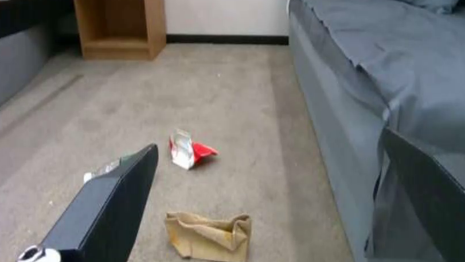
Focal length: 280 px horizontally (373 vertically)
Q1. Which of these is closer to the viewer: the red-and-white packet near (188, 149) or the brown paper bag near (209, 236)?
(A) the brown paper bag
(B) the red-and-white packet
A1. A

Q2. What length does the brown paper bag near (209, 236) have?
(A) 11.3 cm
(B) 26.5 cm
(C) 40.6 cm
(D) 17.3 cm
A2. D

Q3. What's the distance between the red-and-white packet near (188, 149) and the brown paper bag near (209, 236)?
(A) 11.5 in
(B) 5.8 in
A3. A

